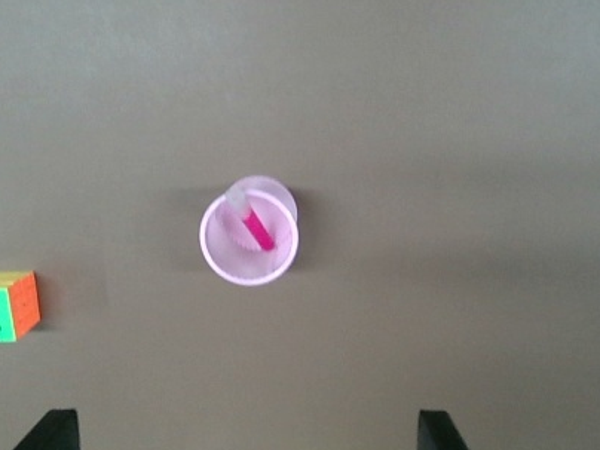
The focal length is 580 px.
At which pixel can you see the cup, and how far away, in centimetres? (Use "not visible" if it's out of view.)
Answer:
column 250, row 241, 61.8 centimetres
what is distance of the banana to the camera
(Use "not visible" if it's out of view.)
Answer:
not visible
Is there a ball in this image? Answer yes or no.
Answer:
No.
